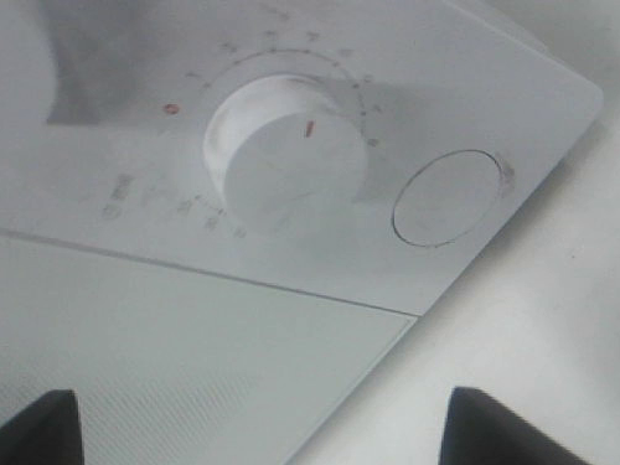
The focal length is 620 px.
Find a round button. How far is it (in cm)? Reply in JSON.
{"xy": [445, 200], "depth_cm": 18.6}
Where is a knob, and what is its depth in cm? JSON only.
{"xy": [275, 154], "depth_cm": 13.8}
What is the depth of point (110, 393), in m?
0.21
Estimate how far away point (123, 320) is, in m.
0.19
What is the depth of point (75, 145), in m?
0.14
